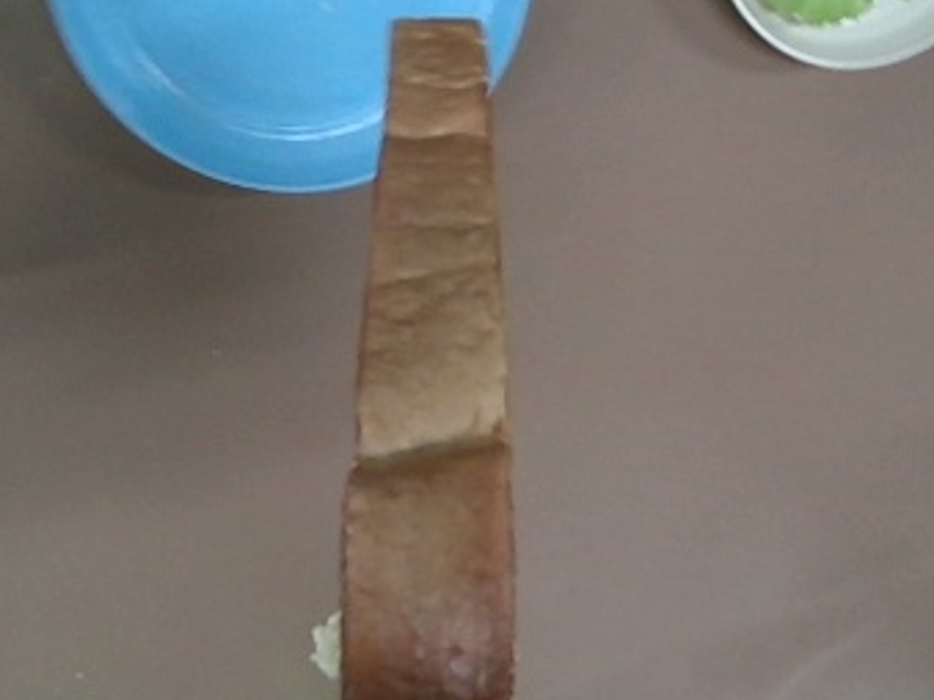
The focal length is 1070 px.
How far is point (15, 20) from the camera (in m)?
0.44
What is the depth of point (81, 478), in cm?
54.9
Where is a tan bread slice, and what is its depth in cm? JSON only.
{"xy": [428, 604], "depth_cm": 11.8}
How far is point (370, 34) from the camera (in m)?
0.48
